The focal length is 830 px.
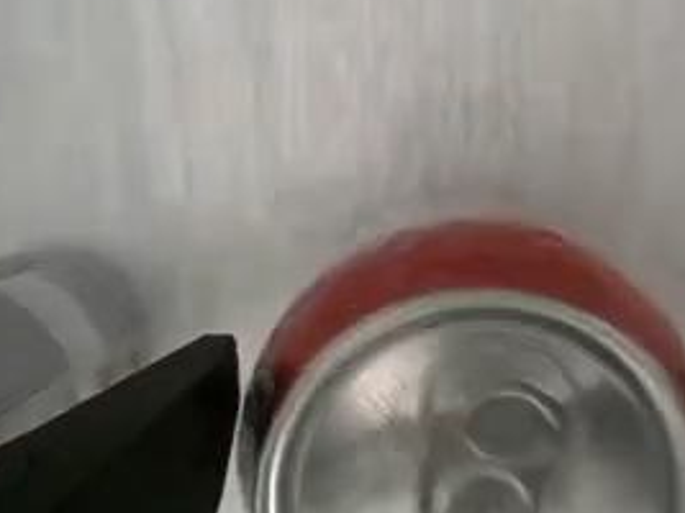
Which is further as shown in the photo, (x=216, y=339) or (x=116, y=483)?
(x=216, y=339)

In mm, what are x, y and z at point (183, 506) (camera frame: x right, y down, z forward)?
(-17, 27, 92)

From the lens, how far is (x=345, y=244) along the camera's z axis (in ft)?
0.699

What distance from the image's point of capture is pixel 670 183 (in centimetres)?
20.2

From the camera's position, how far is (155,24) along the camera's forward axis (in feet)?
0.690

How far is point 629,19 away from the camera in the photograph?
198mm

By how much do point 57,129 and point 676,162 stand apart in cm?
15.7

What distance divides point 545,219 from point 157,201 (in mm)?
99

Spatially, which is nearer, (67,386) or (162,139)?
(67,386)

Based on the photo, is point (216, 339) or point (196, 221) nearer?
point (216, 339)

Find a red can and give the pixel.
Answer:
[475, 447]

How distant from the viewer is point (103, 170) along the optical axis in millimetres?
217

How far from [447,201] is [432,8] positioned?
4.8cm

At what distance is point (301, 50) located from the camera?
207mm

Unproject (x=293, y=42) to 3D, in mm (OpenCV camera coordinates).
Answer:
(-12, -54, 207)

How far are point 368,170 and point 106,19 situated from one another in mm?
76

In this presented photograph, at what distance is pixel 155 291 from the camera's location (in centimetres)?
22.0

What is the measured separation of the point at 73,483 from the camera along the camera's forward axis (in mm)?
70
